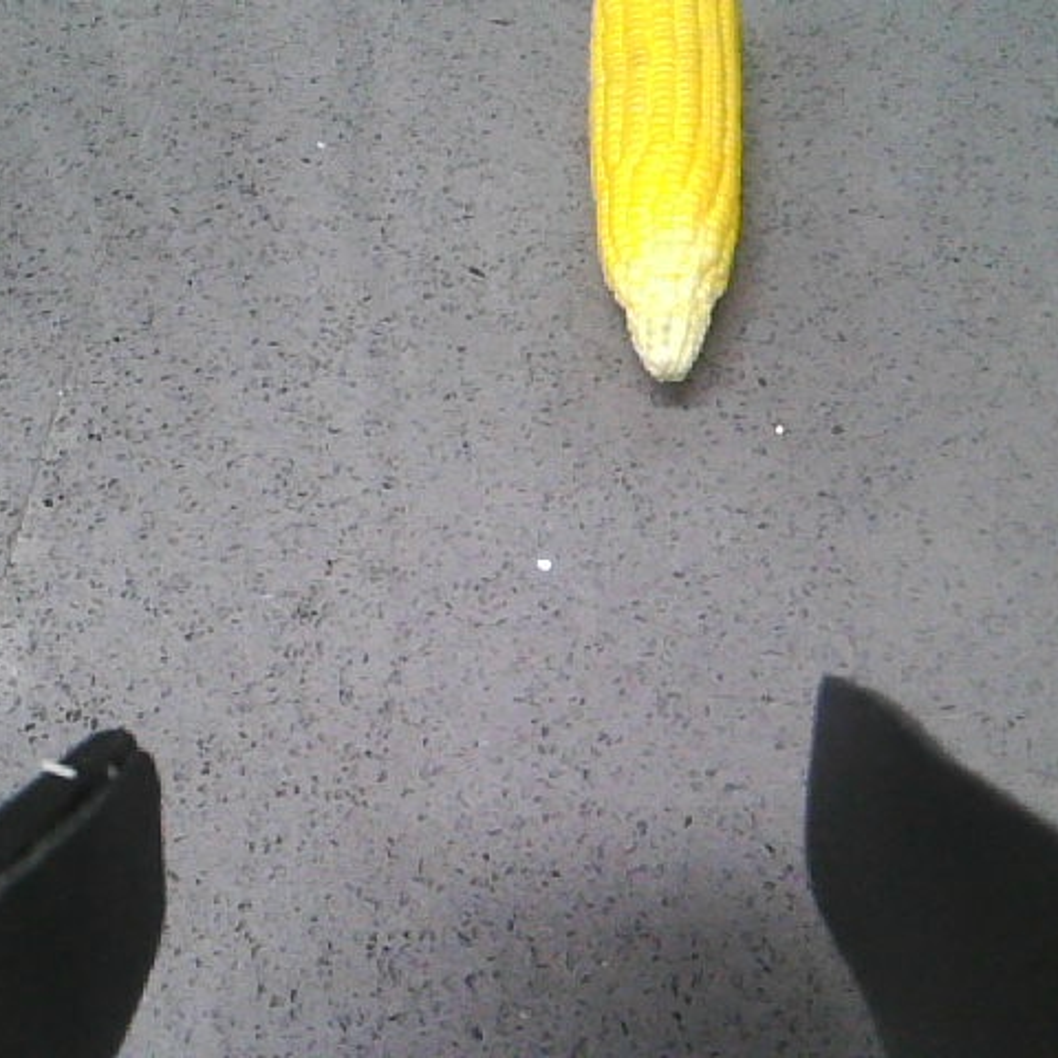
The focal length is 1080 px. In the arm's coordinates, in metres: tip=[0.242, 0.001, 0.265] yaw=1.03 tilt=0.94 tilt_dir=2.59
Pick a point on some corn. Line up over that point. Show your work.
Corn: pixel (666, 71)
Spot straight below the gripper: (496, 1021)
Gap right in the picture ≈ 0.060 m
Gap up in the picture ≈ 0.266 m
Picture right, in the arm's axes = (cos(yaw), sin(yaw)) = (cos(1.03), sin(1.03)) = (0.515, 0.857)
Picture up, in the arm's axes = (-sin(yaw), cos(yaw)) = (-0.857, 0.515)
Move = gap right · picture right + gap up · picture up = 0.060 · (0.515, 0.857) + 0.266 · (-0.857, 0.515) = (-0.197, 0.188) m
New position = tip + move = (0.242, 0.001) + (-0.197, 0.188) = (0.045, 0.189) m
Distance to move = √((-0.197)² + 0.188²) = 0.272 m
Already lined up (within 0.02 m)? 0.272 ≥ 0.02, so no
